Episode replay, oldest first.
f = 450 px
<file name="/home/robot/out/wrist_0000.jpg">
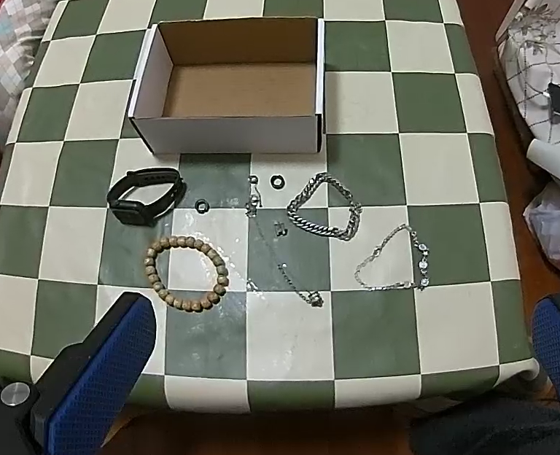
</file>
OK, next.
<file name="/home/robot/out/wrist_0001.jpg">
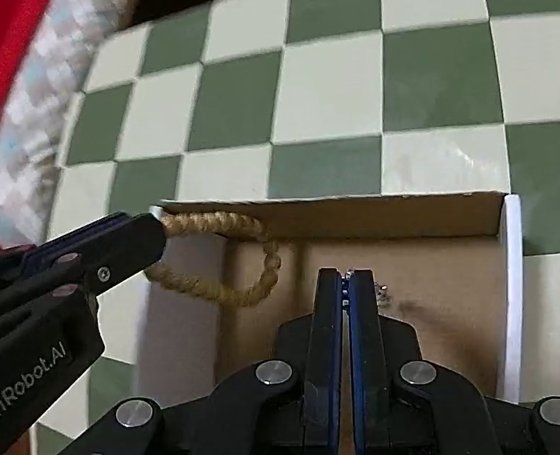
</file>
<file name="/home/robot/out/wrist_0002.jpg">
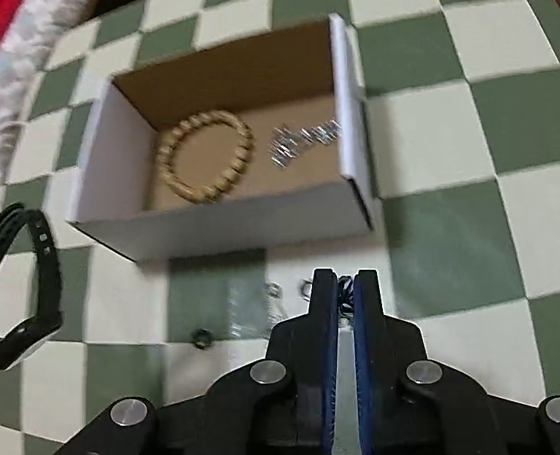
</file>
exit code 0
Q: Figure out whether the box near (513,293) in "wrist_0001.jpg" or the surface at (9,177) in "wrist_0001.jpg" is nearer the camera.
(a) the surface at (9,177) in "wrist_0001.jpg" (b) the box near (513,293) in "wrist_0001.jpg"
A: (b)
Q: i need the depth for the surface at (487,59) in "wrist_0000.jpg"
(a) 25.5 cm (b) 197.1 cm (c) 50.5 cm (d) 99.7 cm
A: (d)
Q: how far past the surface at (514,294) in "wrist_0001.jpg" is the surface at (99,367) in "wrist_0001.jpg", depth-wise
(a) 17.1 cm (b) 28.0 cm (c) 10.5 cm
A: (a)
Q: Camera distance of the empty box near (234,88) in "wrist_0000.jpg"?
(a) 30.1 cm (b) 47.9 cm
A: (b)
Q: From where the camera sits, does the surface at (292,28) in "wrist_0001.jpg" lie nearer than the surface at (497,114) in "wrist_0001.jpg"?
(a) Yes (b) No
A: (b)
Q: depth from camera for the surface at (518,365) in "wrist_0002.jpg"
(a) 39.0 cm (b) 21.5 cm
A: (b)
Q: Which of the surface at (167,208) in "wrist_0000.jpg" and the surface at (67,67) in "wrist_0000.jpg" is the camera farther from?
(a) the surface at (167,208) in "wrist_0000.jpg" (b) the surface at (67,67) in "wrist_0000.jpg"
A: (b)
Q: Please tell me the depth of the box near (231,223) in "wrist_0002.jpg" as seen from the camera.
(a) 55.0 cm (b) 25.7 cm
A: (b)
